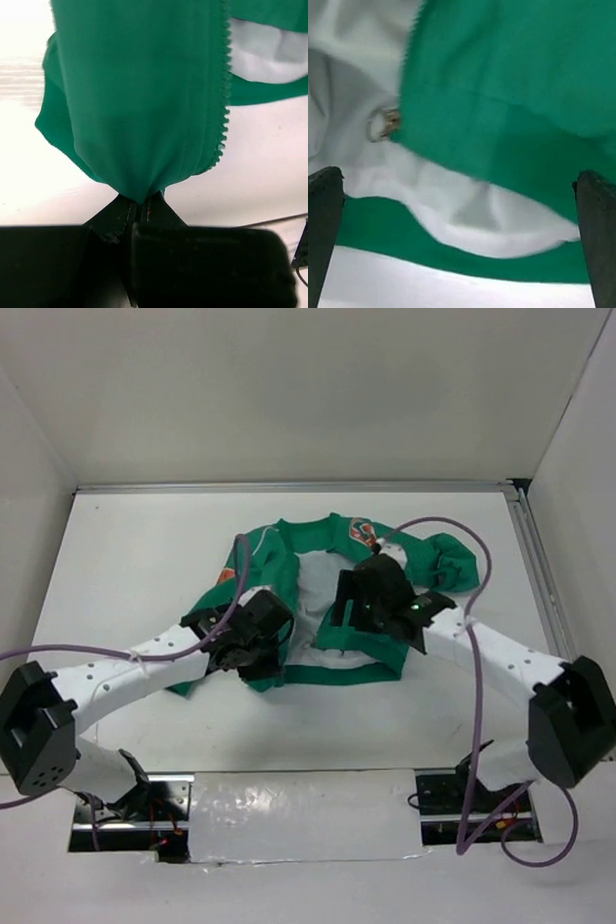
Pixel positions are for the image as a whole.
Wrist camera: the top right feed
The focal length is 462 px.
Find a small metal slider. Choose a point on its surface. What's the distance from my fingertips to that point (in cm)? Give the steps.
Where the fingertips would meet: pixel (457, 180), depth ≈ 14.9 cm
Small metal slider: pixel (383, 121), depth ≈ 27.9 cm
Ahead = object depth - fingertip depth = 27.9 - 14.9 = 13.0 cm
Right of the fingertips ≈ -5.0 cm
Down from the fingertips ≈ -1.9 cm
Total distance = sqrt(ahead^2 + right^2 + down^2) = sqrt(13.0^2 + (-5.0)^2 + (-1.9)^2) = 14.1 cm
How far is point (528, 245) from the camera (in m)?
0.232
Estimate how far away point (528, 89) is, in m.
0.223
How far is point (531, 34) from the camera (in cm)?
21.5
